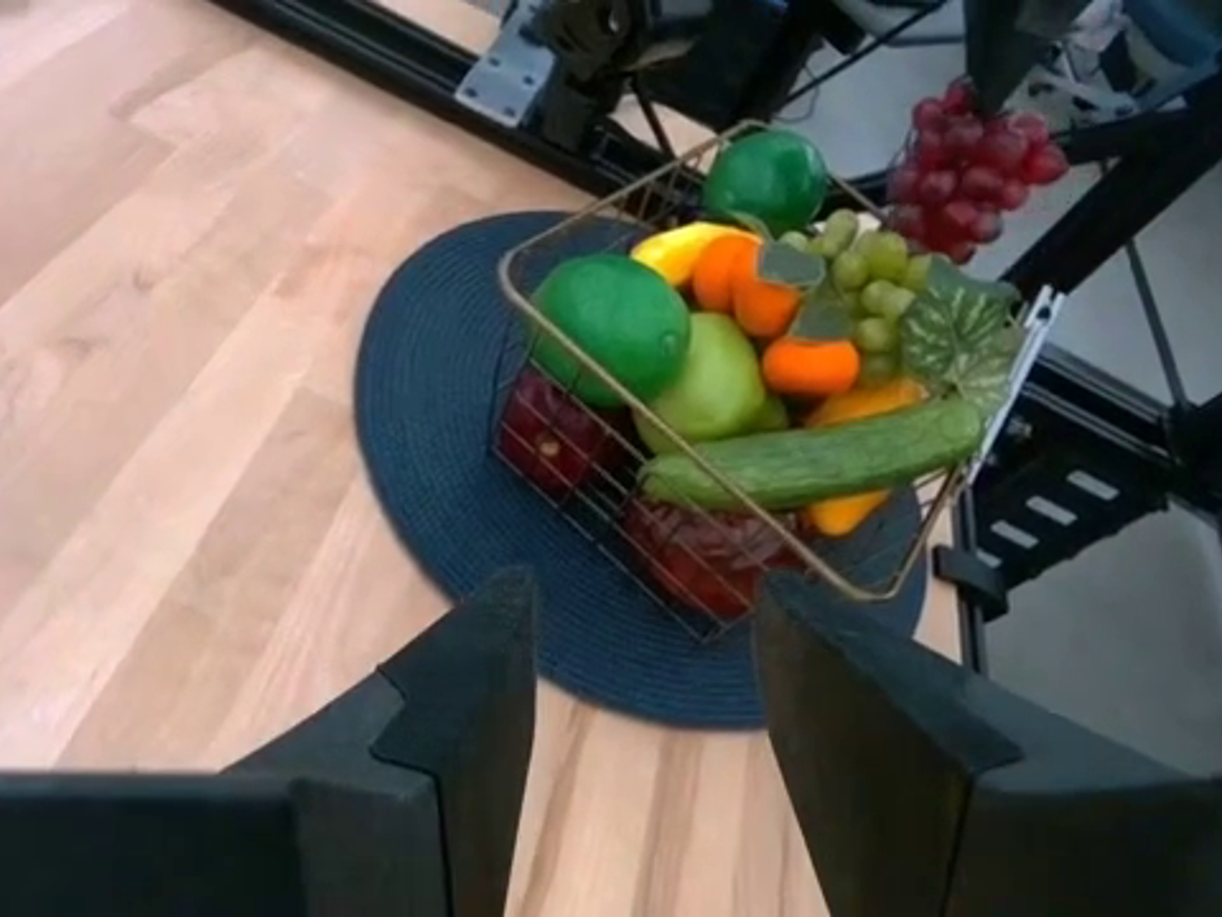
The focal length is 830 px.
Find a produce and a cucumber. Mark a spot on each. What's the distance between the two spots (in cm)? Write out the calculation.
Produce: pixel (767, 177), depth ≈ 47.5 cm
Cucumber: pixel (795, 467), depth ≈ 36.4 cm
Gap across the image ≈ 16.8 cm
Depth gap = 47.5 − 36.4 = 11.1 cm
Straight-line distance = √(gap across the image² + depth gap²) = √(16.8² + 11.1²) = 20.1 cm
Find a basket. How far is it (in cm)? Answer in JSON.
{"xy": [568, 444], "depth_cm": 41.1}
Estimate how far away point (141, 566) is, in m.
0.352
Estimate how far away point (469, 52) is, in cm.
63.8
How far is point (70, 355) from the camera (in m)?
0.393
